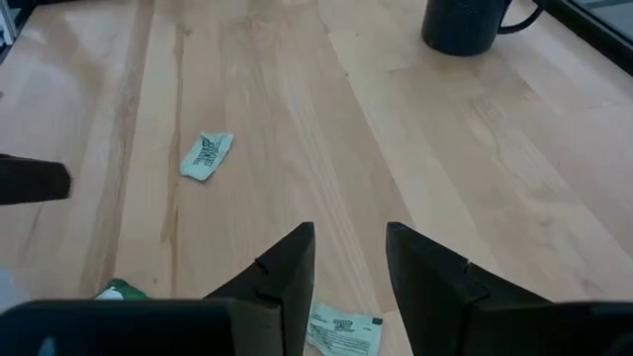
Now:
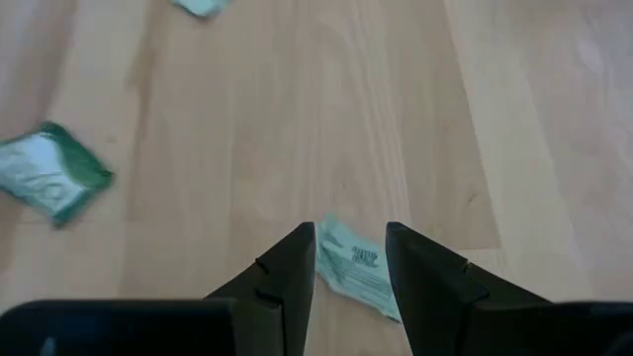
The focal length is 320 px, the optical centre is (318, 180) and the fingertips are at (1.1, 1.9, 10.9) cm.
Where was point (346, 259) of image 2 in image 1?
[330, 330]
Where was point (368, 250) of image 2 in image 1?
[345, 320]
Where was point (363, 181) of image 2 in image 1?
[333, 268]
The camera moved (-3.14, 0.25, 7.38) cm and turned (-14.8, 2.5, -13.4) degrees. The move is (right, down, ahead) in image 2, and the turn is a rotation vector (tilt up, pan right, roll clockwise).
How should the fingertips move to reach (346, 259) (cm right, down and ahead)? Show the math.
In image 1: (330, 330)
Lens distortion: small
Corrected for the turn = (330, 330) rotated by (14.8, -2.5, 13.4) degrees = (293, 236)
Shift in x = 293 - 346 = -53 px
Pixels from centre = 293 - 318 = -25 px
Depth = (focal length * move right - pixels from centre * move ahead) / shift = (320 * (-3.14) - (-25) * 7.38) / (-53) = (-1004.8 - (-184.5)) / (-53) = -820.3 / (-53) = 15.5 cm
Right of the camera = (x - centre x) * depth / focal length = (346 - 318) * 15.5 / 320 = 1.4 cm
Down from the camera = (y - centre y) * depth / focal length = (259 - 180) * 15.5 / 320 = 3.8 cm
Offset = (right, down, depth) - fingertips = (1.4, 3.8, 15.5) - (1.1, 1.9, 10.9) = (0.3, 1.9, 4.6) cm
Between the fingers? no
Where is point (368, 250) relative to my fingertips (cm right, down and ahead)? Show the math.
In image 1: (345, 320)
Lens distortion: small
Corrected for the turn = (345, 320) rotated by (14.8, -2.5, 13.4) degrees = (308, 231)
Shift in x = 308 - 368 = -60 px
Pixels from centre = 308 - 318 = -10 px
Depth = (focal length * move right - pixels from centre * move ahead) / shift = (320 * (-3.14) - (-10) * 7.38) / (-60) = (-1004.8 - (-73.8)) / (-60) = -931 / (-60) = 15.5 cm
Right of the camera = (x - centre x) * depth / focal length = (368 - 318) * 15.5 / 320 = 2.4 cm
Down from the camera = (y - centre y) * depth / focal length = (250 - 180) * 15.5 / 320 = 3.4 cm
Offset = (right, down, depth) - fingertips = (2.4, 3.4, 15.5) - (1.1, 1.9, 10.9) = (1.3, 1.5, 4.6) cm
Between the fingers? no
